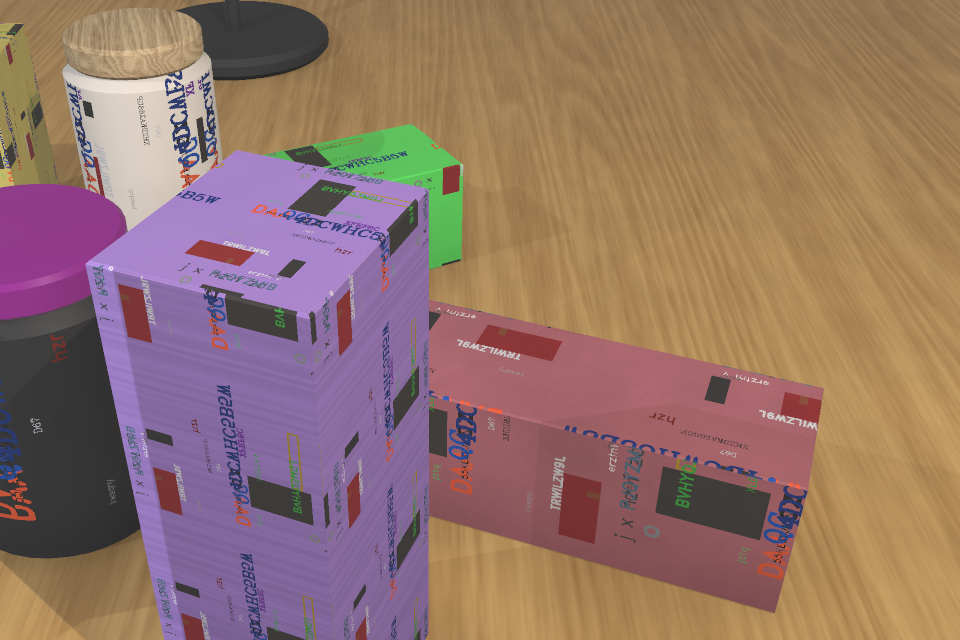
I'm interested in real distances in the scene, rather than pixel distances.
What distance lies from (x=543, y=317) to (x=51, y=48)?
0.577 metres

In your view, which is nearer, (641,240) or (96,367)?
(96,367)

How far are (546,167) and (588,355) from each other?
0.332 meters

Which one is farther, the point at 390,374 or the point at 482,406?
the point at 482,406

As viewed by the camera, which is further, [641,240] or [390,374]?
[641,240]

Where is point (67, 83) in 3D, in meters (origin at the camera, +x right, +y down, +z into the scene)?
(-0.207, -0.119, 0.541)

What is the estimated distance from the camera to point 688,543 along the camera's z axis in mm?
436

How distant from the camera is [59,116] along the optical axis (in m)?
0.825

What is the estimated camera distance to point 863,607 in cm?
44.5

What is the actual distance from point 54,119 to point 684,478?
60.9cm

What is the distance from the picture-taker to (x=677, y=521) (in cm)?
43.2

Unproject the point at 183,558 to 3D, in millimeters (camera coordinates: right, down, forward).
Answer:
(-91, 73, 331)

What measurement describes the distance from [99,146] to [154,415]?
11.52 inches

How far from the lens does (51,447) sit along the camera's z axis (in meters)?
0.416

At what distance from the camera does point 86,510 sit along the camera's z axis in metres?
0.438

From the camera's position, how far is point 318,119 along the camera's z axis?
0.833 m

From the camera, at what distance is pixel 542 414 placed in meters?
0.434

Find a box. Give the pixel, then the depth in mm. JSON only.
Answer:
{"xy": [276, 401], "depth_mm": 278}
